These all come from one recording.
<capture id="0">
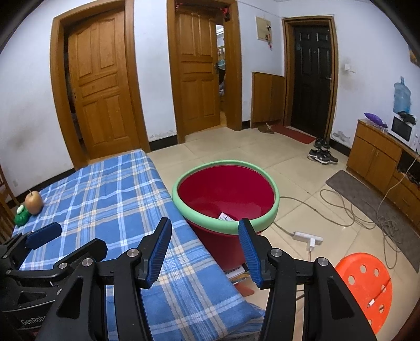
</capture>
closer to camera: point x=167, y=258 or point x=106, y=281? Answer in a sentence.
Point x=106, y=281 is nearer.
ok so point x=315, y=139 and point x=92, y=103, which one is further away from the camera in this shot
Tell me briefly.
point x=315, y=139
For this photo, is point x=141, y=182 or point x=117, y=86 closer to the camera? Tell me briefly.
Point x=141, y=182, it seems.
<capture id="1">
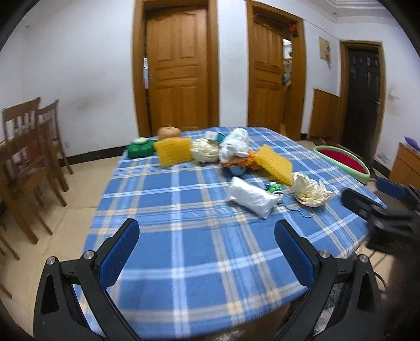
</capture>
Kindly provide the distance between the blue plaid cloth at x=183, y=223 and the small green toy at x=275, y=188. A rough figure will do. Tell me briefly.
15 cm
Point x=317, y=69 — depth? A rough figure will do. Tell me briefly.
Close to 165 cm.
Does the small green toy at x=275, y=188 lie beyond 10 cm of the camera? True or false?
true
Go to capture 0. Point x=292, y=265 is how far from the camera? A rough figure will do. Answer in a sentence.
It's roughly 6 cm from the lens.
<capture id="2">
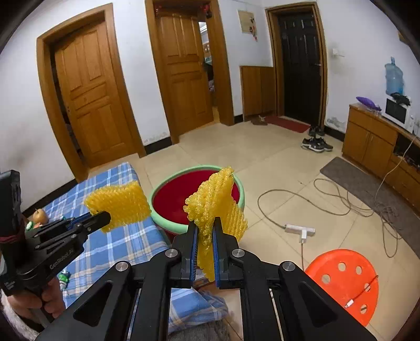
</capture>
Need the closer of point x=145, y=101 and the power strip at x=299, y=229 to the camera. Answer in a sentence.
The power strip at x=299, y=229 is closer.
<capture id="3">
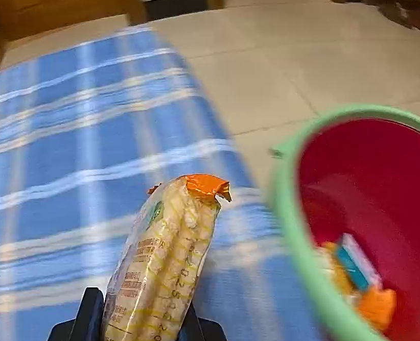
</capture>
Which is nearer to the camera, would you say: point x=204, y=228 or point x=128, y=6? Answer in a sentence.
Point x=204, y=228 is closer.
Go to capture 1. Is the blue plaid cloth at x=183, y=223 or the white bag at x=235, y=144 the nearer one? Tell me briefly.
Should be the blue plaid cloth.
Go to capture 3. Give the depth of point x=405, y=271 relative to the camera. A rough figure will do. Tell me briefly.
Close to 34 cm.
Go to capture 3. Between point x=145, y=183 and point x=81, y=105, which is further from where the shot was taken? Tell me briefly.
Looks like point x=81, y=105.
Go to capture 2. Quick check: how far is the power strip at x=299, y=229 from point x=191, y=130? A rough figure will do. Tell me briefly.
199 cm or so.
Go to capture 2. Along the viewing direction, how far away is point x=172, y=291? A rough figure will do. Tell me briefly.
20 cm or so.
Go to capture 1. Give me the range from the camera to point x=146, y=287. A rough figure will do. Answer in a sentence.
Point x=146, y=287 sits about 12 cm away.
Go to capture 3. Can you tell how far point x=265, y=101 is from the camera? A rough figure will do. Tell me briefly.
Close to 110 cm.
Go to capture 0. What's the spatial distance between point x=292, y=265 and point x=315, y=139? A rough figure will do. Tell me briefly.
~262 cm
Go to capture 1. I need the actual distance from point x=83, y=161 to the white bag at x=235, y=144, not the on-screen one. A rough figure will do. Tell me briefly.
Approximately 221 cm.
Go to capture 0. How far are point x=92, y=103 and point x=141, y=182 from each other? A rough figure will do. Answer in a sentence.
They're about 185 cm apart.
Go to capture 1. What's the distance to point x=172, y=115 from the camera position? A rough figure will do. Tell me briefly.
Somewhere near 199 cm.
